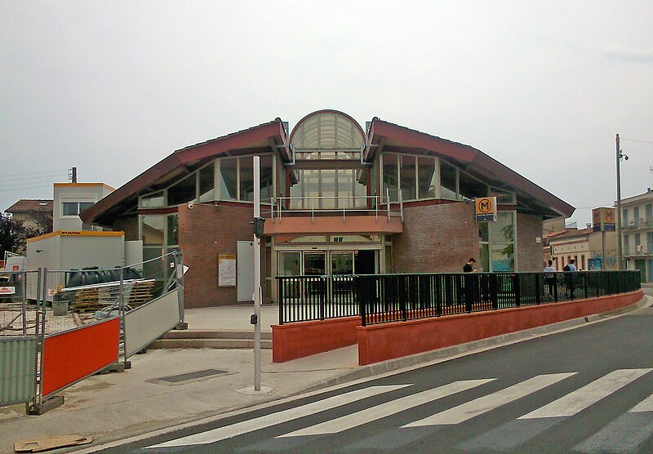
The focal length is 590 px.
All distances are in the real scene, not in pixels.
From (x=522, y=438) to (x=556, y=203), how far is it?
21.1 meters

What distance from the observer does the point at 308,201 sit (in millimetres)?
25922

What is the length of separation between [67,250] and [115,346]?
14.9 meters

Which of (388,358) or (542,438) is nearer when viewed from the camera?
(542,438)

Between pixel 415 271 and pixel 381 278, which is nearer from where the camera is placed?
pixel 381 278

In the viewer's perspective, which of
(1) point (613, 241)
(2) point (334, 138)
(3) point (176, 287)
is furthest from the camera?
(1) point (613, 241)

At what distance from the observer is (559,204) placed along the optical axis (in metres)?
25.6

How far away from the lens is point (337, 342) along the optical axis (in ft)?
40.3

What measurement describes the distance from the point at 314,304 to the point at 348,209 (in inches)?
561

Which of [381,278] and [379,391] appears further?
[381,278]

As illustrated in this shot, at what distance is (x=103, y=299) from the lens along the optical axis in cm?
1116

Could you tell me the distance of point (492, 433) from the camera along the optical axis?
625 centimetres

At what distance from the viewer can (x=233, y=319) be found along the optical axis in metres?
17.4

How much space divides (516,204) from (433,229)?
509 centimetres

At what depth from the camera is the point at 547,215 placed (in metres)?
27.9

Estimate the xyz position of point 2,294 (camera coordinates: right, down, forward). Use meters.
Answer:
(-4.51, 0.94, 8.17)

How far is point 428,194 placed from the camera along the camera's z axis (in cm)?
2405

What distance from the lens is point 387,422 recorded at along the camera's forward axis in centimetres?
696

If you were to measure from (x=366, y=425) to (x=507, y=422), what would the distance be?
1605 mm

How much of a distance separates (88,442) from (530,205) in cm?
2327

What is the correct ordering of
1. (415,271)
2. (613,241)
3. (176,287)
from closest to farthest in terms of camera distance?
(176,287), (415,271), (613,241)

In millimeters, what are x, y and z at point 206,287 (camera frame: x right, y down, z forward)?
(-4558, 2271, 22188)

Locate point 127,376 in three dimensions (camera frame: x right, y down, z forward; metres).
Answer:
(-3.59, 2.71, 10.59)
